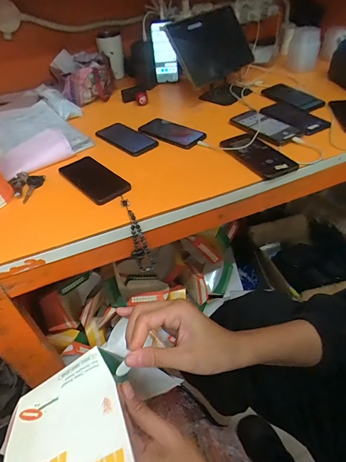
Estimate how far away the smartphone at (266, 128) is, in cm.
73.3
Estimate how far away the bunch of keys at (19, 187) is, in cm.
62.9
